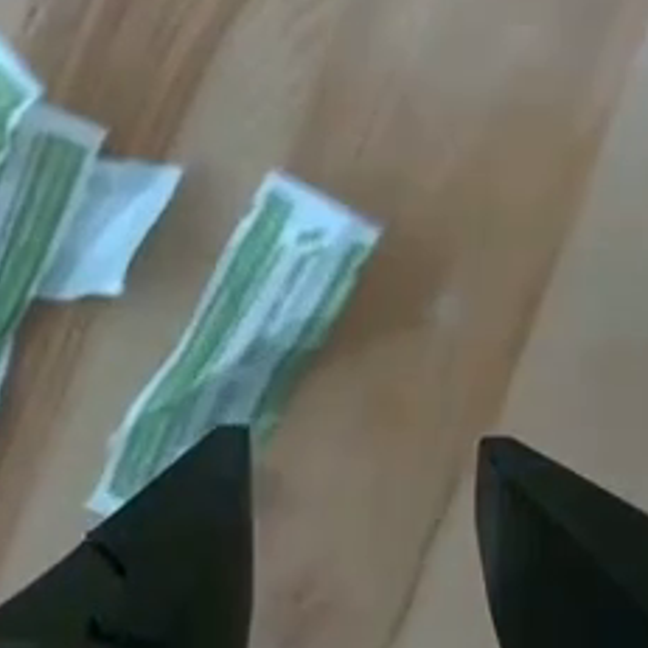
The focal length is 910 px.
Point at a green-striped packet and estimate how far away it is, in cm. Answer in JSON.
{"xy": [304, 239], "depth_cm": 13.4}
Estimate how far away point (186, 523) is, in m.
0.079
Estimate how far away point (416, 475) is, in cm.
14.2
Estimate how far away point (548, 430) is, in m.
0.140
